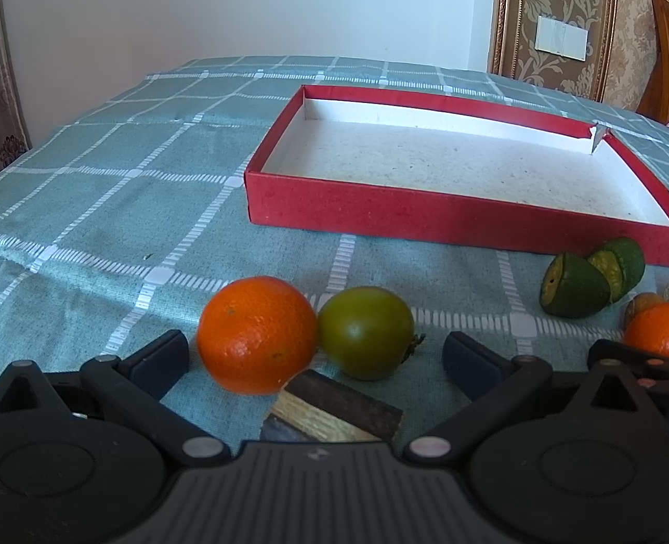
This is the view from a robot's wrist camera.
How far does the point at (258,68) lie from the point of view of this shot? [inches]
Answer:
~21.1 inches.
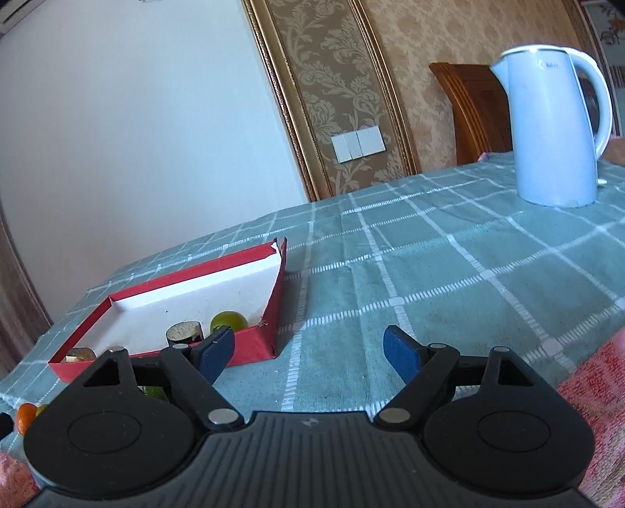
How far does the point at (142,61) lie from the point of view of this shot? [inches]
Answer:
~28.0 inches.
